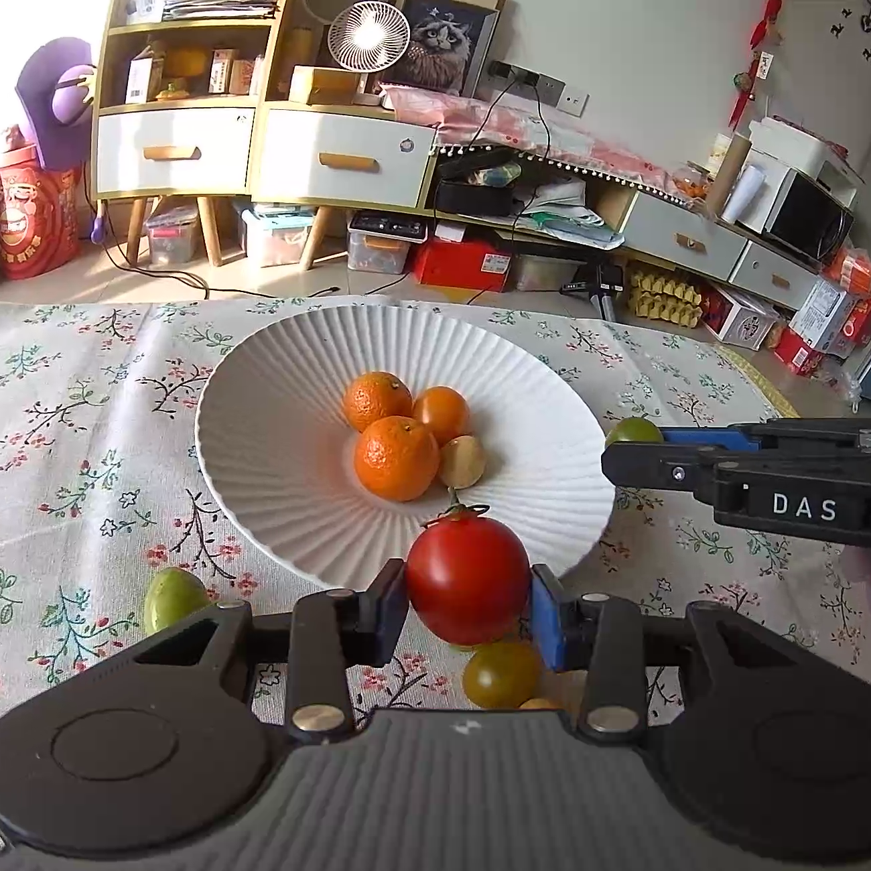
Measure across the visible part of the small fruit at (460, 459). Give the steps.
True size ≈ 2.6 cm
Opposite edges: (454, 438), (468, 487)
Apparent size = √((468 - 454)² + (487 - 438)²) = 51 px
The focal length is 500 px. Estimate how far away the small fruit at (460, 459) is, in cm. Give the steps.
Depth = focal length × true size / apparent size = 500 × 2.6 / 51 = 25.5 cm
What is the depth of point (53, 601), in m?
0.155
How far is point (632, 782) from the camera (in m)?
0.048
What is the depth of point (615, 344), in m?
0.435
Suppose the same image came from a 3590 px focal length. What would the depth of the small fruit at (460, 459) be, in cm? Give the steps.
Depth = focal length × true size / apparent size = 3590 × 2.6 / 51 = 183.0 cm
